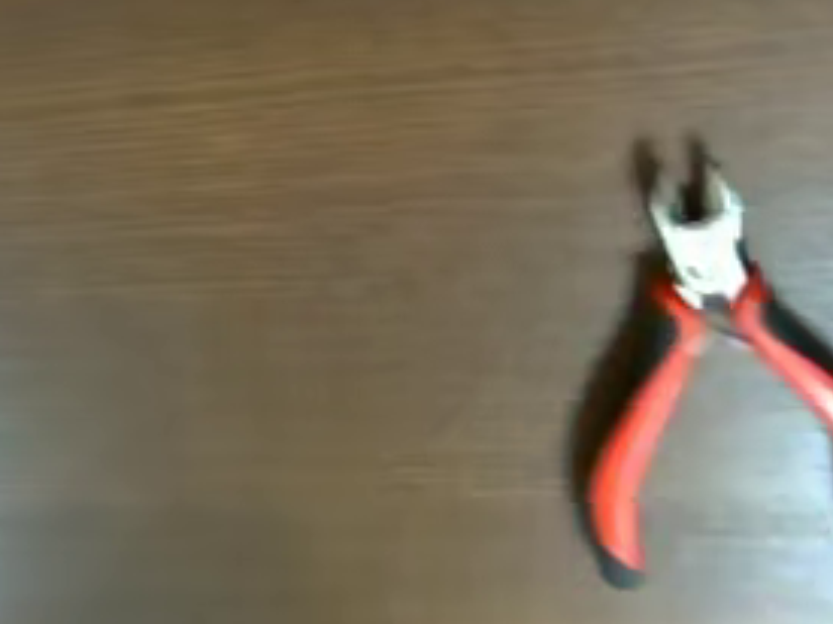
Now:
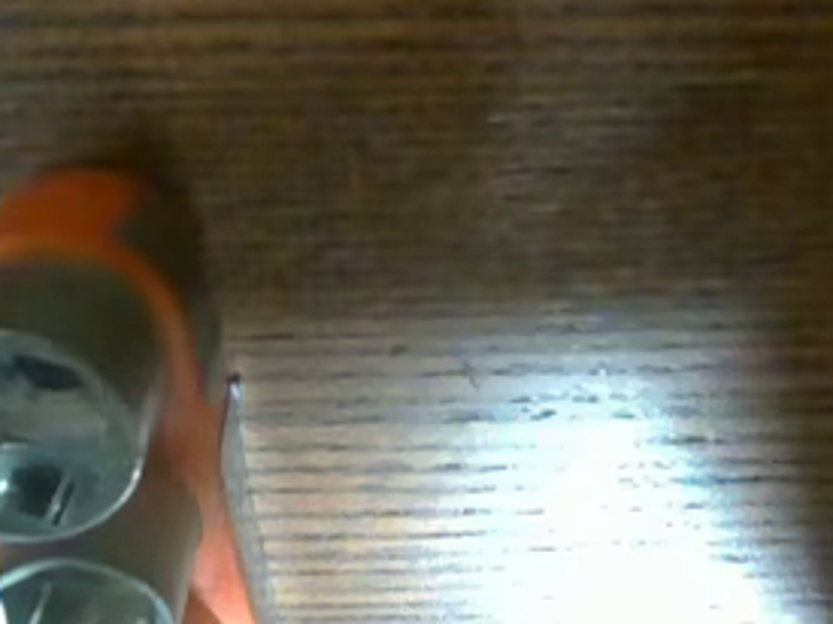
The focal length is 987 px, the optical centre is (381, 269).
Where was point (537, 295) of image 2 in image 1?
out of view
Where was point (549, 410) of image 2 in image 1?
out of view
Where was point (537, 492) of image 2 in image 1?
out of view
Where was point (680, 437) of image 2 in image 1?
out of view
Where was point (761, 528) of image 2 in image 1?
out of view
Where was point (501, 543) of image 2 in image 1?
out of view
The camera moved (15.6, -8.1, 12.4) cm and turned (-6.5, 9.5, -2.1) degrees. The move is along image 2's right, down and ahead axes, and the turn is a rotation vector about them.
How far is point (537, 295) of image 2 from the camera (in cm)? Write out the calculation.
In image 1: out of view, so can't triangulate
Depth ≈ 7.9 cm
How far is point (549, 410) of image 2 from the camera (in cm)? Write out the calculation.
In image 1: out of view, so can't triangulate
Depth ≈ 8.5 cm
